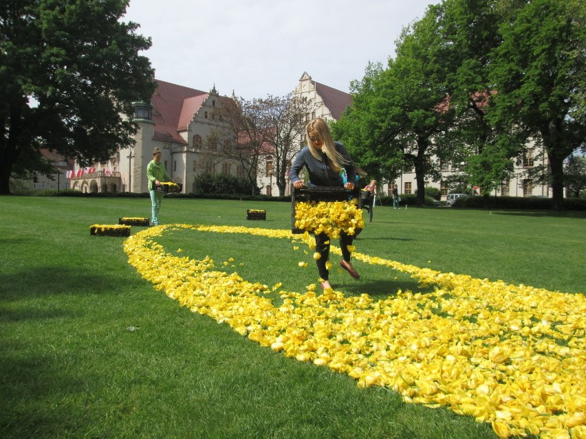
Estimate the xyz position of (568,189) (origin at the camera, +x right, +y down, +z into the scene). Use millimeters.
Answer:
(36110, -3967, 57781)

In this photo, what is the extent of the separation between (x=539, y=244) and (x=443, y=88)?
1334 inches

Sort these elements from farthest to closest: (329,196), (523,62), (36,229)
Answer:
1. (523,62)
2. (36,229)
3. (329,196)

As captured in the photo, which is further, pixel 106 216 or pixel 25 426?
pixel 106 216

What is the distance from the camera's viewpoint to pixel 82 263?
300 inches

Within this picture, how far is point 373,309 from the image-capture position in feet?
17.3

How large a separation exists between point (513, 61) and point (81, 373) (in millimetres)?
41201

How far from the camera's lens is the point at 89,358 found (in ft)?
11.6

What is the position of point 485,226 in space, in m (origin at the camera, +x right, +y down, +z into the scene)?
(9.85, 0.35, 22.52)

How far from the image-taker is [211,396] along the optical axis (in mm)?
2984

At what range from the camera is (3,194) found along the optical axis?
121ft

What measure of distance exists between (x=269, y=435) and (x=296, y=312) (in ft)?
8.05

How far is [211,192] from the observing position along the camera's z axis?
6488cm

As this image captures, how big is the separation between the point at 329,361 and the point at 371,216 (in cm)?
1452

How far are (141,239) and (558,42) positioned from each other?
35997mm

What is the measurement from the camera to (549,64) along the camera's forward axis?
1345 inches

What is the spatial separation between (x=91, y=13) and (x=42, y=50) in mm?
5154

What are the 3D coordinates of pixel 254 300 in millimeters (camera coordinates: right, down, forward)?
(-468, 995, 5406)

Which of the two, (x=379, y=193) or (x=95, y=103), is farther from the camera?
(x=379, y=193)

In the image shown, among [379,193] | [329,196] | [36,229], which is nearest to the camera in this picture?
[329,196]

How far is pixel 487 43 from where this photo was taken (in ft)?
138

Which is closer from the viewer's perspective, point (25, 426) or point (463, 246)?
point (25, 426)

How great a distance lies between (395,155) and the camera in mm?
45594
